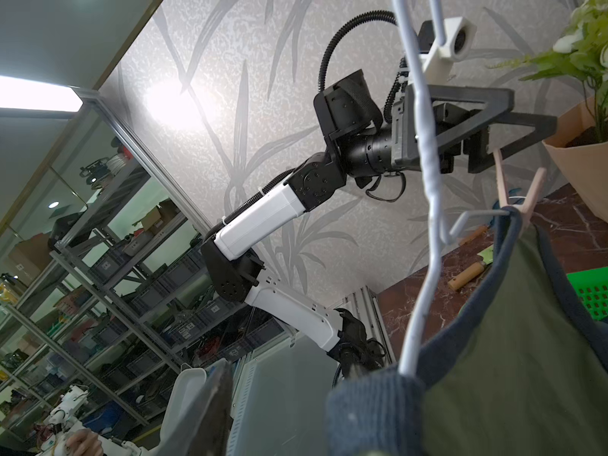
Give the depth of the spot at pixel (183, 84) relative to the camera. (in centimetres)
Answer: 67.5
If you stretched a string from the spot at pixel (406, 250) straight to the spot at pixel (423, 40), how long would it be (centimetres)?
Answer: 60.6
Seen from the camera, which is farther off, the spot at pixel (495, 279) or the spot at pixel (406, 250)?
Answer: spot at pixel (406, 250)
How far off is the spot at pixel (440, 87) from whoever took this picture (centimetres)?
Answer: 22.7
How much is the distance from the spot at pixel (309, 440) to the spot at pixel (495, 279) (centimetres)?
Answer: 59.0
